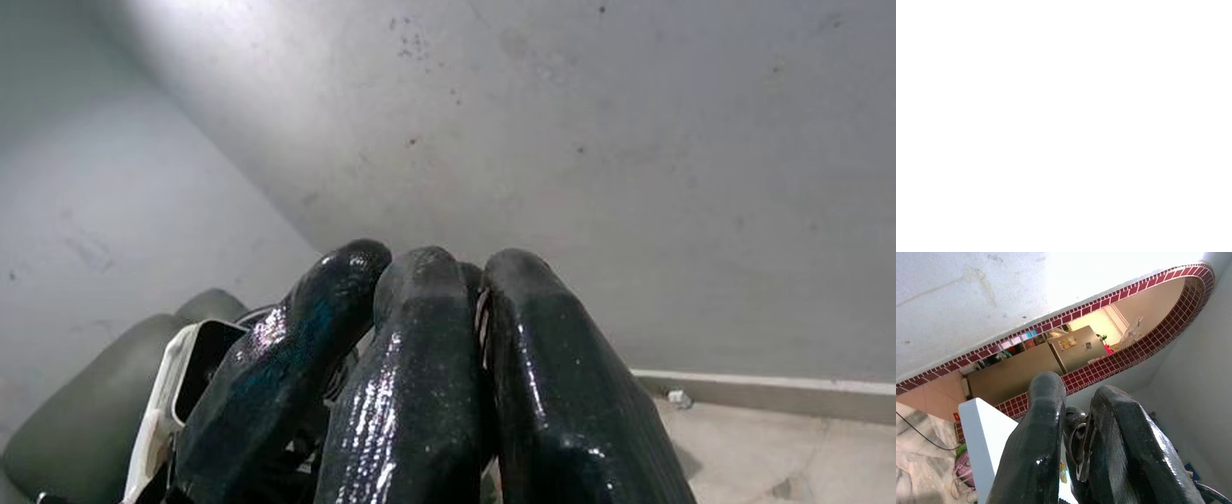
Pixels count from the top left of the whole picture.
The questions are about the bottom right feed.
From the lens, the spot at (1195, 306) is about 1467 millimetres away.
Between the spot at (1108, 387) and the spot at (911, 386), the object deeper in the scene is the spot at (911, 386).
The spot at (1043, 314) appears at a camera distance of 919 millimetres.
